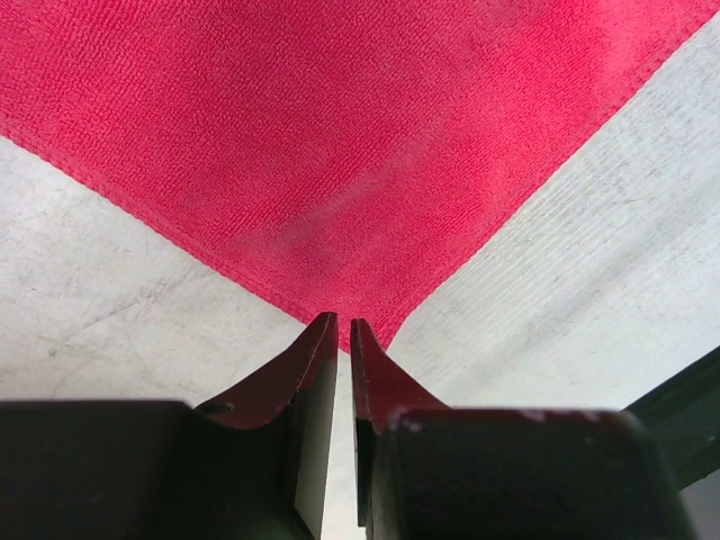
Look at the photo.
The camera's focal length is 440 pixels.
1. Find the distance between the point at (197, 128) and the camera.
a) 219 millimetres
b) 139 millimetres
b) 139 millimetres
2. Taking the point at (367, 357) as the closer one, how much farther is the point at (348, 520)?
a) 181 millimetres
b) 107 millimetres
a) 181 millimetres
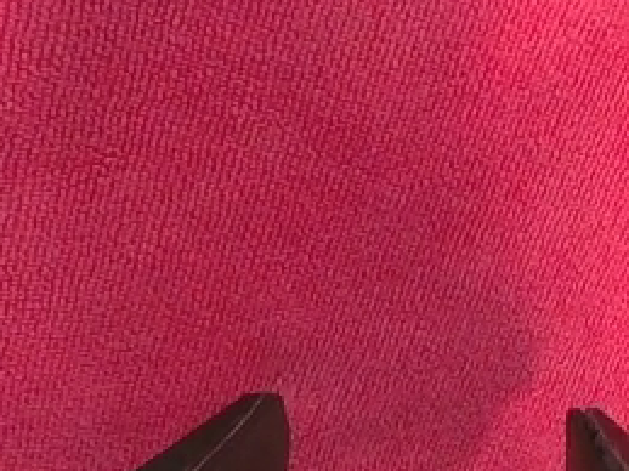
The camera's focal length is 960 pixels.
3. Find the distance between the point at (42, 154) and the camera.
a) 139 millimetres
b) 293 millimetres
a) 139 millimetres
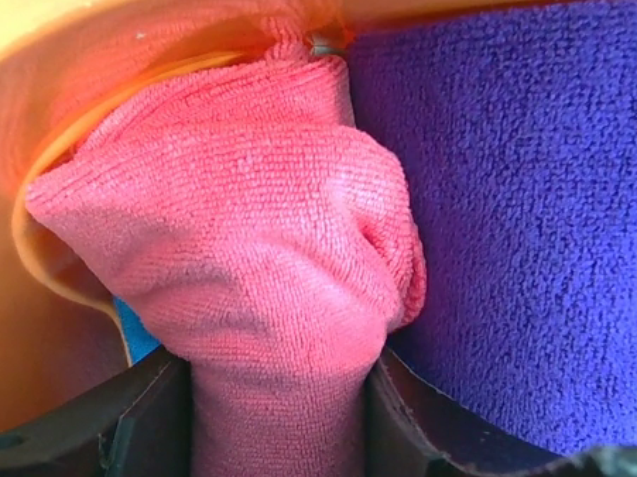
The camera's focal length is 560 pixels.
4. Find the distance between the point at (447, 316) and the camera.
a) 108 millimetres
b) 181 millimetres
a) 108 millimetres
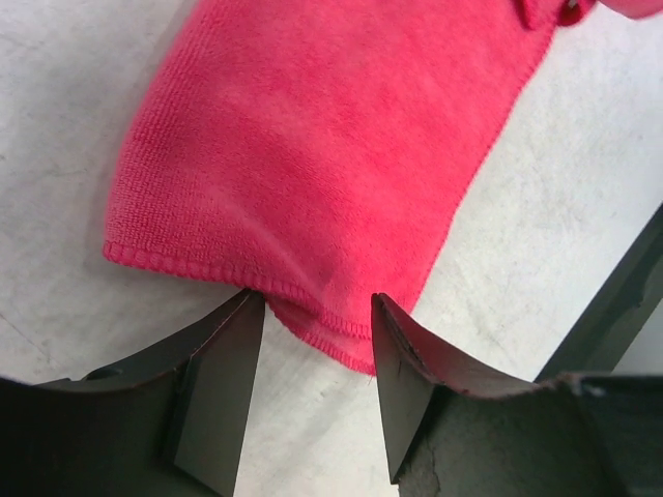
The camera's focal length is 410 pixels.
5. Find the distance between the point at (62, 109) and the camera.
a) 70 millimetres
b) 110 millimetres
b) 110 millimetres
